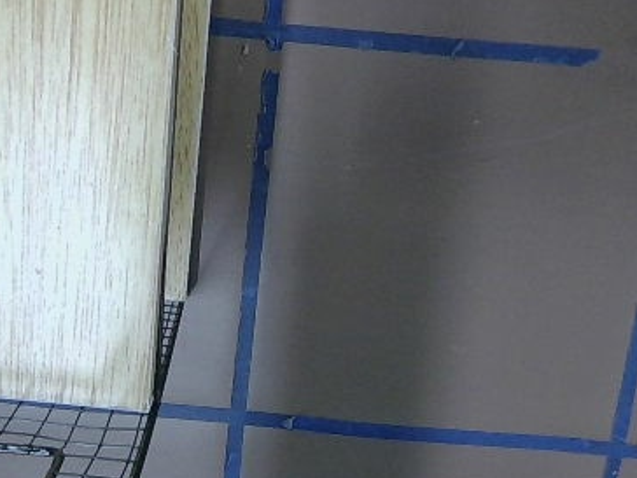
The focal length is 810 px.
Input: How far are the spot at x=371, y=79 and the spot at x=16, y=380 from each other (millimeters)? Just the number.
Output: 253
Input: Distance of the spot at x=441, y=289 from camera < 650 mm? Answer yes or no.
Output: Yes.
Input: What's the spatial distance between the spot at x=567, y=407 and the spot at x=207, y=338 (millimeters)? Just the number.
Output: 229
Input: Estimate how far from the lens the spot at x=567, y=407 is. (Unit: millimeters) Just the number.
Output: 527
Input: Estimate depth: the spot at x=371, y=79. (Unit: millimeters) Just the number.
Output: 467
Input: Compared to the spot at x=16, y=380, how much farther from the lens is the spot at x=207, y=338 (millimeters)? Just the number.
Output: 141
